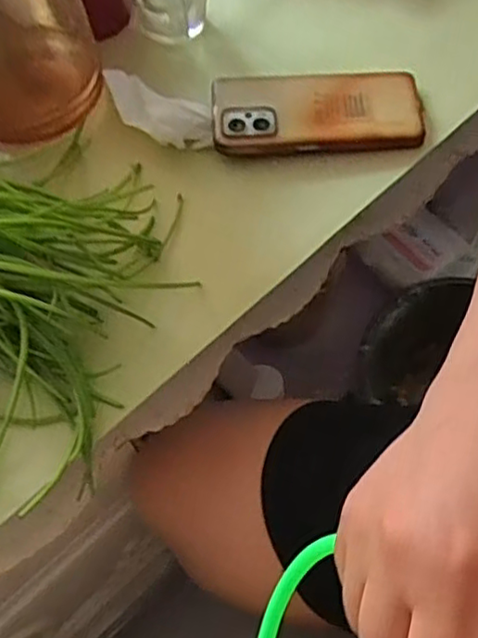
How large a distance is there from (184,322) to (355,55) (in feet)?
1.400

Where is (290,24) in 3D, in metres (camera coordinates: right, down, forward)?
(0.057, -0.285, 0.705)

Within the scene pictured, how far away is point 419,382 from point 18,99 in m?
0.542

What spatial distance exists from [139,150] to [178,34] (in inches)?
4.82

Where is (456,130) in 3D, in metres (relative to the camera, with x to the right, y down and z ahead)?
(0.181, -0.151, 0.548)

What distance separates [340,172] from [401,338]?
30.5cm

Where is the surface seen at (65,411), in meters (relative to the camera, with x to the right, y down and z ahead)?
(-0.113, 0.064, 0.432)

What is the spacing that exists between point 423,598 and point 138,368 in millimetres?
288

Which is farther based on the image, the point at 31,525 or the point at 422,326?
the point at 422,326

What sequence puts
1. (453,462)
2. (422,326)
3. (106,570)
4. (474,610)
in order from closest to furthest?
(474,610) < (453,462) < (106,570) < (422,326)

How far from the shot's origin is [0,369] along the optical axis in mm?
454

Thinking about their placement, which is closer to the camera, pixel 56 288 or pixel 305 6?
pixel 56 288

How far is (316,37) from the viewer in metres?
0.714

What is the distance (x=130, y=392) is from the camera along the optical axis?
1.433ft

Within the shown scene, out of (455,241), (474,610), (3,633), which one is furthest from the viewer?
(455,241)

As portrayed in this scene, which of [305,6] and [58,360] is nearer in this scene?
[58,360]

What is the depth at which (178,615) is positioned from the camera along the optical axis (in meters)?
0.810

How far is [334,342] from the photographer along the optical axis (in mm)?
812

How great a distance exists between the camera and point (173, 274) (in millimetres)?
490

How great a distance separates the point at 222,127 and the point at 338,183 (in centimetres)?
9.9

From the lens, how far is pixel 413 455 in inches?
9.15

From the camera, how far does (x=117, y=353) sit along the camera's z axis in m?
0.444

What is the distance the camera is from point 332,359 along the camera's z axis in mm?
798
